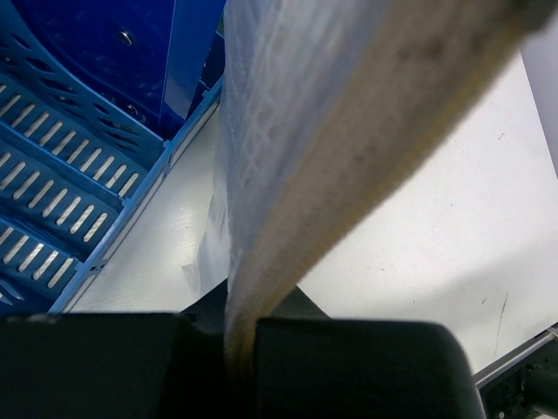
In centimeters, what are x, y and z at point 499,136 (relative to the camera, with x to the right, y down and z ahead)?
(37.8, -12.8, 57.7)

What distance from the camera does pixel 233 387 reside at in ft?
0.20

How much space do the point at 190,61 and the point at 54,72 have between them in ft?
0.45

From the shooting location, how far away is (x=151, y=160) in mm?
316

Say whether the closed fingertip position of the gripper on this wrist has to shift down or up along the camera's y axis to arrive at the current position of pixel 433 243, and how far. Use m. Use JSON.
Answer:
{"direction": "down", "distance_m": 0.028}

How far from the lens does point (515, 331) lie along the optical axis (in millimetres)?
536

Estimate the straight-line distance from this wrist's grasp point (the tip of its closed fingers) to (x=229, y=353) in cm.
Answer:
9.6

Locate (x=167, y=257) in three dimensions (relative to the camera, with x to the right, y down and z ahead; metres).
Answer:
(-0.116, 0.048, 0.361)

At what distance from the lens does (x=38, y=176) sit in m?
0.32

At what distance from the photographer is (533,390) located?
50.1cm

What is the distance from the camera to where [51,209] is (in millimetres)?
324

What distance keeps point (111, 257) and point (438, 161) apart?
1.526 ft

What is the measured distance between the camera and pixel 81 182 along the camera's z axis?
0.32m

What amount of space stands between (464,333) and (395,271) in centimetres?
15.3

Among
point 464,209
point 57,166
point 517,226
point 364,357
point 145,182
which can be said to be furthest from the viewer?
point 517,226

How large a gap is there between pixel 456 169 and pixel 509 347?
0.29 meters

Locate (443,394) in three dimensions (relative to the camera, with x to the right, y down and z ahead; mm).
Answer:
(14, 16, 29)

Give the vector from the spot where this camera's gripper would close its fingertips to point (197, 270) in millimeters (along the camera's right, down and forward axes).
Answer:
(-81, 46, 221)

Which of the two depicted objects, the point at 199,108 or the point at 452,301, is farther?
the point at 452,301

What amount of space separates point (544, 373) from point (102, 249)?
2.050 ft

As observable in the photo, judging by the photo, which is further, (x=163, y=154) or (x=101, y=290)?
(x=101, y=290)

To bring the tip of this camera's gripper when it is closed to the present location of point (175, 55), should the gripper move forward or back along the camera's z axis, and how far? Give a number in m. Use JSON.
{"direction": "forward", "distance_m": 0.027}

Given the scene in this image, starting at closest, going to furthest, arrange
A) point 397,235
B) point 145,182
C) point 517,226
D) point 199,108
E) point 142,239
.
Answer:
point 145,182, point 199,108, point 142,239, point 397,235, point 517,226

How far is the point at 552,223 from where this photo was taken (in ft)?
1.97

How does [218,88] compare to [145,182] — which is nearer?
[145,182]

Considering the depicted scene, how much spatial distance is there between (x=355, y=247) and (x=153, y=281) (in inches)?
9.83

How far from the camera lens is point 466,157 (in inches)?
21.32
